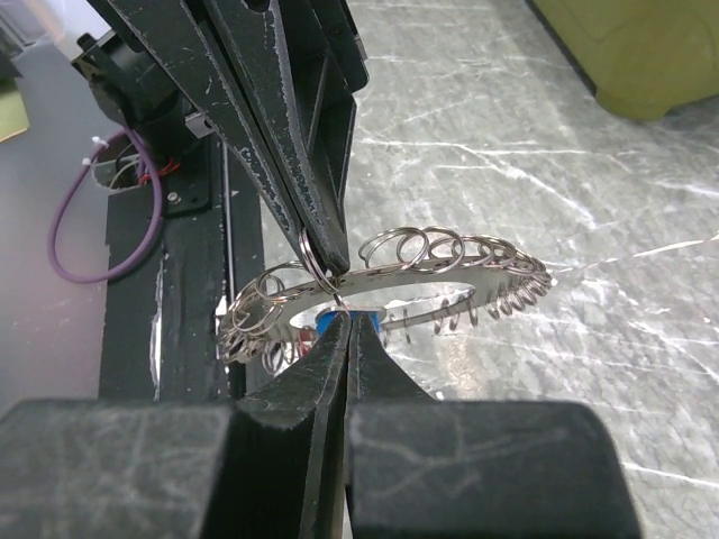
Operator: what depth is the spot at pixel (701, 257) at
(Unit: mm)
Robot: Approximately 382 mm
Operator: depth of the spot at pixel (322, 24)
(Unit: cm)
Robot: Approximately 15.5 cm
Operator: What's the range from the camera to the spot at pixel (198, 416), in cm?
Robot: Approximately 3.3 cm
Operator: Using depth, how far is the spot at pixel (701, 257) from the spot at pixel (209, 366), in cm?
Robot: Approximately 44.1 cm
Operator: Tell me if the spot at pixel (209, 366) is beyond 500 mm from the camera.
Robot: No
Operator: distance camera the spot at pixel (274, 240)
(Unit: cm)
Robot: Approximately 43.8 cm
